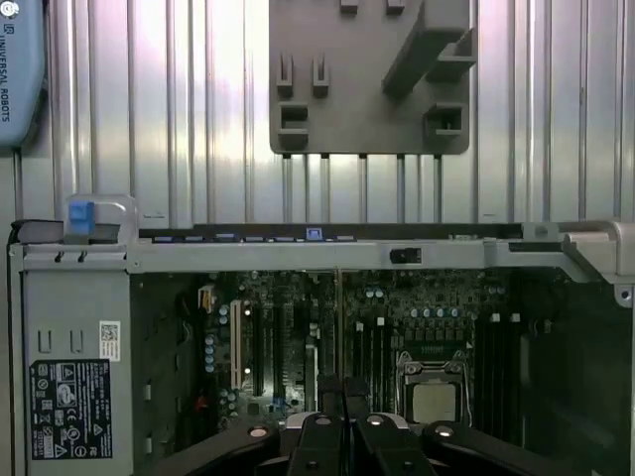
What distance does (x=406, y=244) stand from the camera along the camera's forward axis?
0.806 feet

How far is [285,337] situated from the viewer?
39.4 cm

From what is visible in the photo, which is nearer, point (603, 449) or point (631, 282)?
point (631, 282)

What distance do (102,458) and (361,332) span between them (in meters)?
0.238

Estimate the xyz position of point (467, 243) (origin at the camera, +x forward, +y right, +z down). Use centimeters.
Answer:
(24.6, 9.5, 0.0)

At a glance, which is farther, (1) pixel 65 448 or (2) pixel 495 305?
(2) pixel 495 305

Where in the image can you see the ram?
(337, 327)

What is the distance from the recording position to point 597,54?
0.417 metres

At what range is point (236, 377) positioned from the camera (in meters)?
0.383

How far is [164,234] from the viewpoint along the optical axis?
15.94 inches

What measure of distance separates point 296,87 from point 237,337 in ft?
0.844

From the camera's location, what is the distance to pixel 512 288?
0.401m

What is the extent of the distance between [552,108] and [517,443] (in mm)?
355

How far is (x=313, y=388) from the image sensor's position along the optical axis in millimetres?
389

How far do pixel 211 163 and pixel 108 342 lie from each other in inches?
8.64

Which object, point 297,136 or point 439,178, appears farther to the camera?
point 439,178

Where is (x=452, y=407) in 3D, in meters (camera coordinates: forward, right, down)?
(0.394, 0.138, 0.165)

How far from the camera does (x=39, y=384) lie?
244mm
